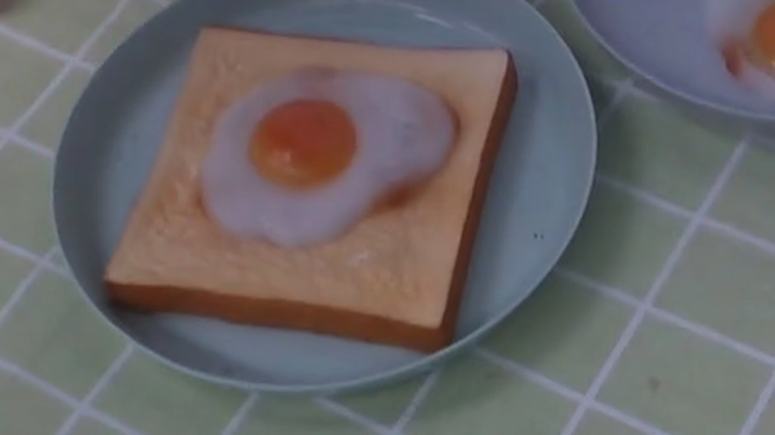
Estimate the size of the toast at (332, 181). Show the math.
Real size: about 11.4 cm
Endpoints: (159, 156), (482, 203)
Size in the image = sqrt((482 - 159)^2 + (203 - 156)^2) = 326 px
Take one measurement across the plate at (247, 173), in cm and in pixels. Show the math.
Real size: about 18.5 cm
Endpoints: (54, 173), (593, 173)
Size in the image = 593 - 54 = 539 px
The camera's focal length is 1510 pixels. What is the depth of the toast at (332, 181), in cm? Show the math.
Distance from the camera = focal length * real size / size in the image = 1510 * 11.4 / 326 = 52.8 cm
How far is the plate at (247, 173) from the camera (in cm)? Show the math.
Distance from the camera = focal length * real size / size in the image = 1510 * 18.5 / 539 = 51.8 cm
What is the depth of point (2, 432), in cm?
49.5
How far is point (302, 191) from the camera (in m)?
0.50
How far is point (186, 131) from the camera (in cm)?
52.4
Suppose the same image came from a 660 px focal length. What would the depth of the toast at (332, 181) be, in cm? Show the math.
Distance from the camera = focal length * real size / size in the image = 660 * 11.4 / 326 = 23.1 cm
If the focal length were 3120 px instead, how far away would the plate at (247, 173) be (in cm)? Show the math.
Distance from the camera = focal length * real size / size in the image = 3120 * 18.5 / 539 = 107.1 cm
